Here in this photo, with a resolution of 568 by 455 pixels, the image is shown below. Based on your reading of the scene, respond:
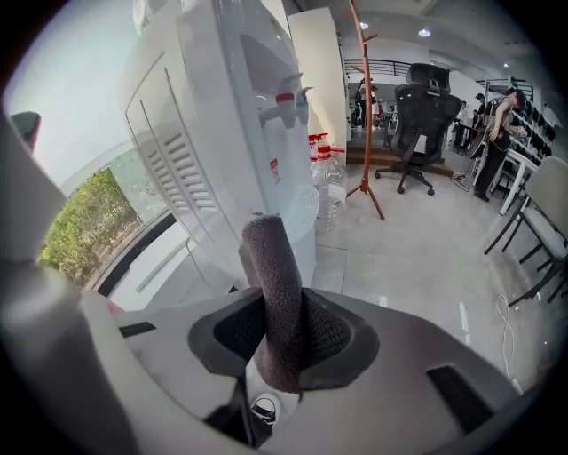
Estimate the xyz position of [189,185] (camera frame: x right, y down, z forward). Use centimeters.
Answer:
(-14.7, -6.0, 17.8)

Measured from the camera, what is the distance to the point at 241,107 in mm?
95

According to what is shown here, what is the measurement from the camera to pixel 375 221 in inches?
34.02

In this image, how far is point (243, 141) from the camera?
115mm

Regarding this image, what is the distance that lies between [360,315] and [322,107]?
155.6 centimetres

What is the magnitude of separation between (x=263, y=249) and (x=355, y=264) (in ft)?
2.382

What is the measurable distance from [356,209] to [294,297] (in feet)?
3.552

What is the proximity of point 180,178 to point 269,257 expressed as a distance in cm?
19.7

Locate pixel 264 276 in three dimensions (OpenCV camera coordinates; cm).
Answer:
(-1.4, 3.7, 9.0)

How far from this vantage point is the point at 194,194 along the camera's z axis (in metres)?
0.188

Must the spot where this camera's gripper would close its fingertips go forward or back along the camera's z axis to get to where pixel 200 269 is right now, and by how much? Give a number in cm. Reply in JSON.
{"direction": "forward", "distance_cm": 29.8}

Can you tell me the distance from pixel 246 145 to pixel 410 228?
44.31 inches

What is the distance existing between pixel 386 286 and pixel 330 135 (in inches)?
53.81

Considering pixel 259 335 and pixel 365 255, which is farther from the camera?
pixel 365 255

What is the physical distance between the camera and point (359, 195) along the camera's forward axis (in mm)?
1132

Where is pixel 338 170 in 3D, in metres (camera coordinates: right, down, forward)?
(0.295, -0.297, 0.680)

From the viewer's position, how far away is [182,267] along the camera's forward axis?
0.362m

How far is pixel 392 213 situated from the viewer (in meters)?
0.886

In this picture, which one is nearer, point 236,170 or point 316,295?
point 316,295

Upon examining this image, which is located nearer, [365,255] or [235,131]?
[235,131]

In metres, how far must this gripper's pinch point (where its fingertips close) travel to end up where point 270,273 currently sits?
0.025

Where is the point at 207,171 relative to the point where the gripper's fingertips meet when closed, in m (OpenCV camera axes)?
(-0.092, -0.120, 0.045)

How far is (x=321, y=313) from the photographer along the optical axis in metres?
0.073

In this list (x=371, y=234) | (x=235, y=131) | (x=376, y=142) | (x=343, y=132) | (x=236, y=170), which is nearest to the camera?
(x=235, y=131)

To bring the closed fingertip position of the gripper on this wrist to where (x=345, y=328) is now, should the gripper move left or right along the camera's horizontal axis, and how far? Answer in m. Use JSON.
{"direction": "right", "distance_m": 0.038}

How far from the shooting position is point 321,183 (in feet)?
2.349

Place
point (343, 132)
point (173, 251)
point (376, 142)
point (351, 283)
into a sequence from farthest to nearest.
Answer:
point (376, 142)
point (343, 132)
point (351, 283)
point (173, 251)
